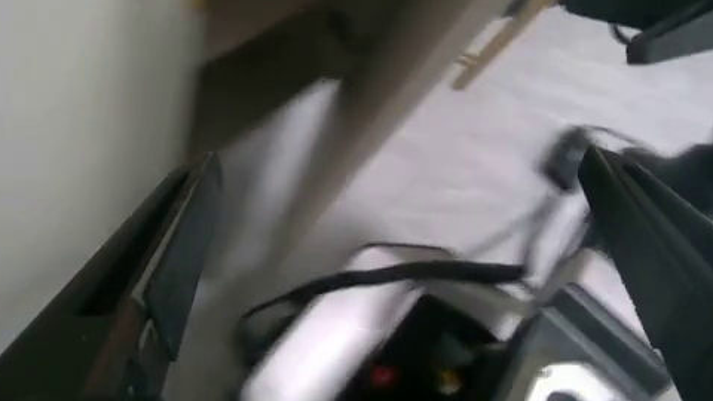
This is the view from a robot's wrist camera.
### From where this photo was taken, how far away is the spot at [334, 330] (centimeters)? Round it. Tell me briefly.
58cm, roughly.

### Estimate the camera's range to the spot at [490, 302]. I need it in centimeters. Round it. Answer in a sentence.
The spot at [490, 302] sits about 71cm away.

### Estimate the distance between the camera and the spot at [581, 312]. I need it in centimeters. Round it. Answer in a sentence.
I'd say 49cm.

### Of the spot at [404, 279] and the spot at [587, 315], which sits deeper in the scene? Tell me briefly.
Probably the spot at [404, 279].

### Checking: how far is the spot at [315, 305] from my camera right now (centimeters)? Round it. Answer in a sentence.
I'd say 59cm.

